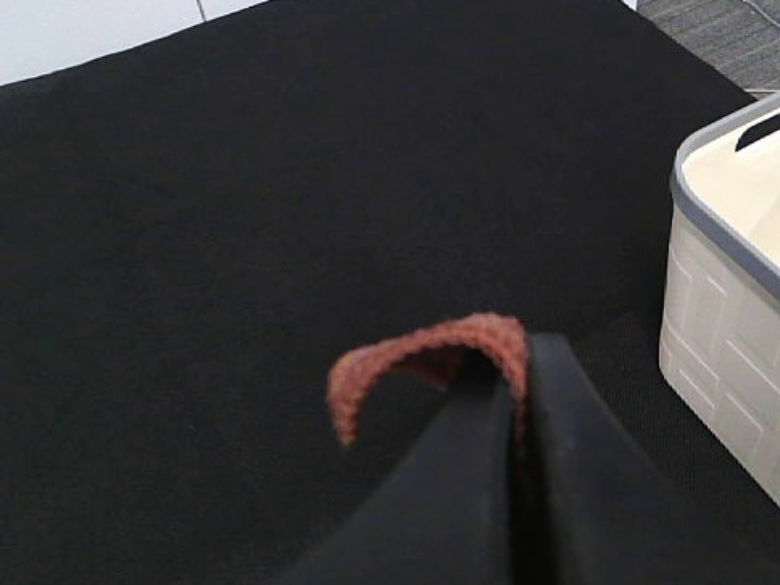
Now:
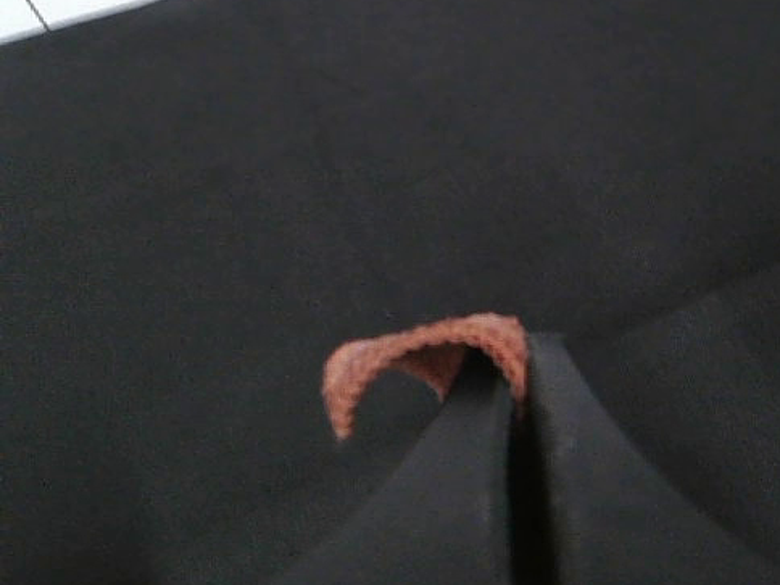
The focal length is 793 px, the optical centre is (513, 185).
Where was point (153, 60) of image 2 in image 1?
out of view
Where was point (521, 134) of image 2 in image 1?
[336, 229]
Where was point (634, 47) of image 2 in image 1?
[446, 141]
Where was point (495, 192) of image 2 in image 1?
[308, 289]
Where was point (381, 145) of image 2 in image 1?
[189, 248]
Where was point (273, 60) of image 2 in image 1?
[73, 163]
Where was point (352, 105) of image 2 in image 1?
[159, 207]
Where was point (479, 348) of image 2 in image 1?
on the gripper
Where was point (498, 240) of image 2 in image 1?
[310, 339]
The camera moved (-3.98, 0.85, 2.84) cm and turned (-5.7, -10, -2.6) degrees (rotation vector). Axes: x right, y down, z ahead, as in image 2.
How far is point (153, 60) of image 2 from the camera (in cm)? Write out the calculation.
Same point in image 1: out of view, so can't triangulate
Estimated depth: about 80.7 cm
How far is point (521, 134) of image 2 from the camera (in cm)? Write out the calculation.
Same point in image 1: (336, 229)
Lens distortion: small
Corrected for the turn = (336, 229) rotated by (5.7, 10, 2.6) degrees = (477, 145)
Parallax in x = 477 - 521 = -44 px
Pixels from centre = 477 - 513 = -36 px
Depth = (focal length * move right - pixels from centre * move ahead) / parallax = (793 * (-3.98) - (-36) * 2.84) / (-44) = (-3156.14 - (-102.24)) / (-44) = -3053.9 / (-44) = 69.4 cm
